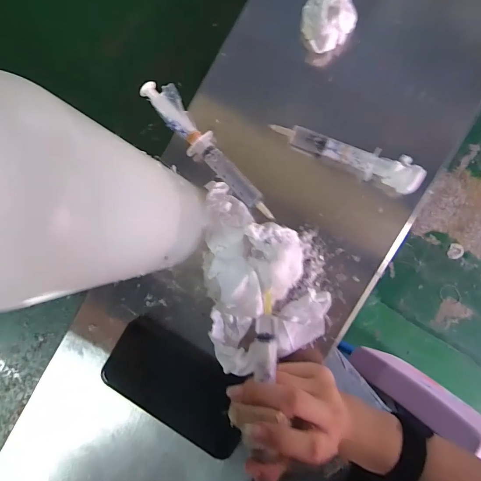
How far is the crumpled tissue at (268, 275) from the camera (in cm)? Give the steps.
Endpoints: (222, 181), (240, 376)
Real span ≈ 17.3 cm
Apparent span = √((240 - 222)² + (376 - 181)²) = 196 px
Focal length ≈ 330 px
Depth = focal length · real span / apparent span = 330 · 17.3 / 196 = 29.1 cm
